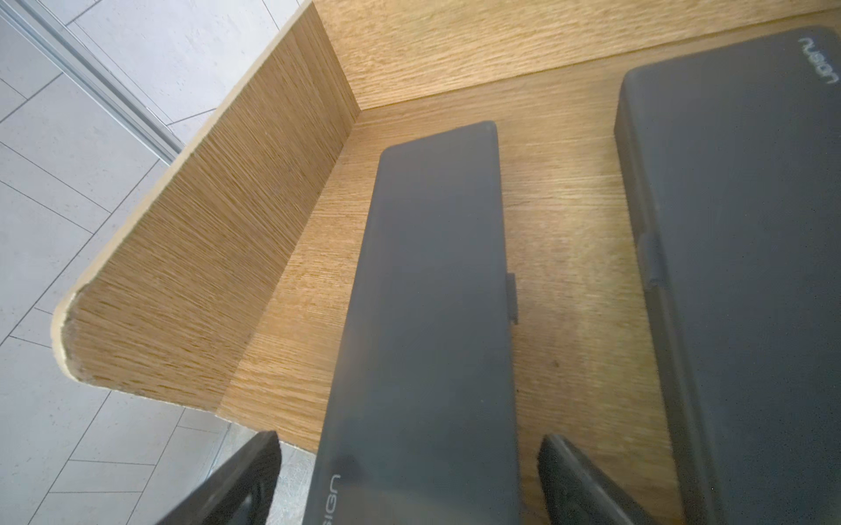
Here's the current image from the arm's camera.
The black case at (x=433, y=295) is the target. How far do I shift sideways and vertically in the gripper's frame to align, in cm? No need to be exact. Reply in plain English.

The in-plane displacement from the gripper axis to the black case at (x=433, y=295) amounts to 1 centimetre to the right and 3 centimetres up.

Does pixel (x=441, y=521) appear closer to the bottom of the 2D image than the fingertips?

Yes.

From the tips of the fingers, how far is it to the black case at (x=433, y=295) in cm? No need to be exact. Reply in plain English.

The fingertips are 5 centimetres from the black case at (x=433, y=295).

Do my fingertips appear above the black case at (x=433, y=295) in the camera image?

No.

